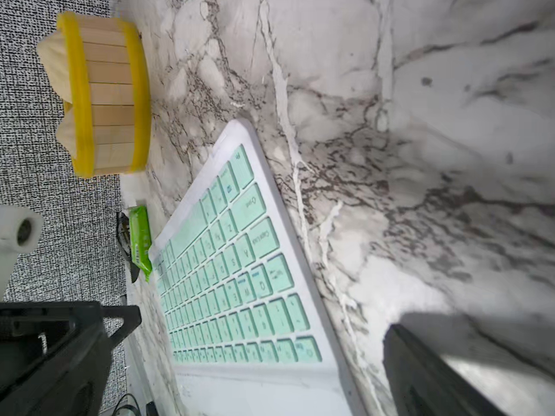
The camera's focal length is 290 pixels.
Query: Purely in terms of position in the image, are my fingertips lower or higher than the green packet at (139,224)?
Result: lower
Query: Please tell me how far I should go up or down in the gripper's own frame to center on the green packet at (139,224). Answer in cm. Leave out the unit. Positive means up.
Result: -9.1
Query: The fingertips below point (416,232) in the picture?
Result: yes
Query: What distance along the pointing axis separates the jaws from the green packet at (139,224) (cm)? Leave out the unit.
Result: 19.8
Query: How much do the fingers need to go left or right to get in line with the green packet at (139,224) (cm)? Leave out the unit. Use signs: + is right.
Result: -12.6
